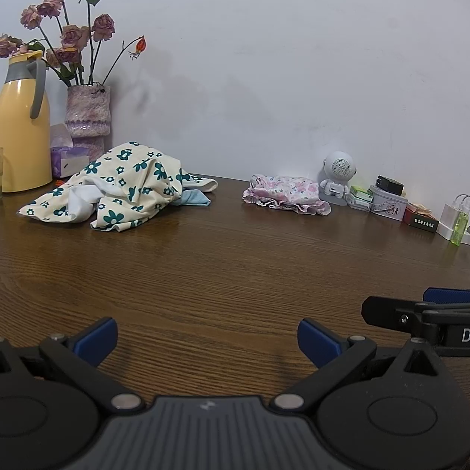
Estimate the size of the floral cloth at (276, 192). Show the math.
True size ≈ 14.4 cm
Endpoints: (245, 190), (318, 196)
Size in the image = √((318 − 245)² + (196 − 190)²) = 73 px
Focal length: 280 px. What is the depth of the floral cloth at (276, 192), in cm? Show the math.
Distance = focal length × true size ÷ size in the image = 280 × 14.4 ÷ 73 = 55.2 cm
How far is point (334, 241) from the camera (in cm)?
41.2
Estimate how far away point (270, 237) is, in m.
0.392
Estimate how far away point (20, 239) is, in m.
0.310
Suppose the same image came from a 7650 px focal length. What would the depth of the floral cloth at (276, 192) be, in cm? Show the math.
Distance = focal length × true size ÷ size in the image = 7650 × 14.4 ÷ 73 = 1509.0 cm
